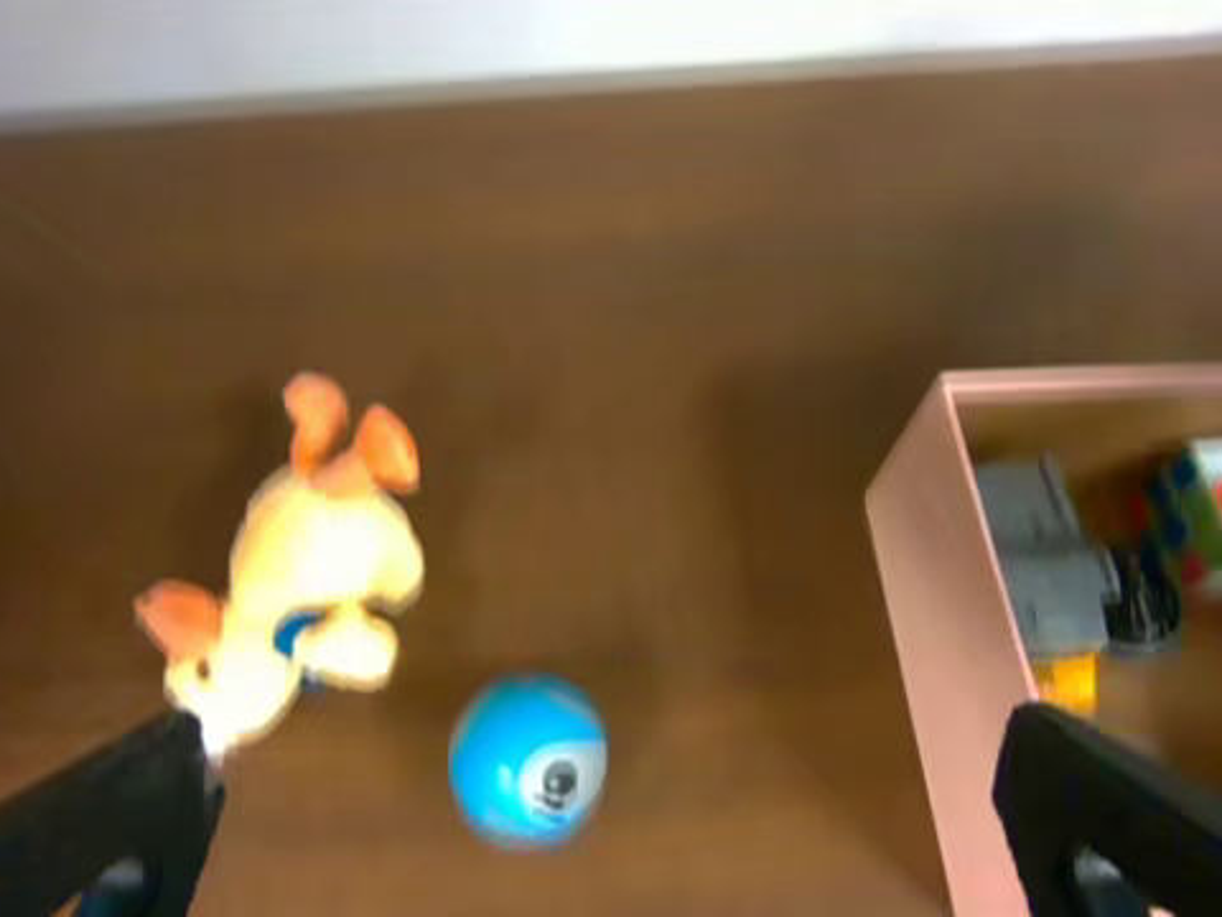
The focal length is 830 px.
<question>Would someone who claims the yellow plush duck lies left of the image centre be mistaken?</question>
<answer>no</answer>
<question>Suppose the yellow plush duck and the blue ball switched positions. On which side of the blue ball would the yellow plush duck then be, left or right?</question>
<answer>right</answer>
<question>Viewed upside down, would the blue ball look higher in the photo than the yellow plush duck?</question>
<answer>yes</answer>
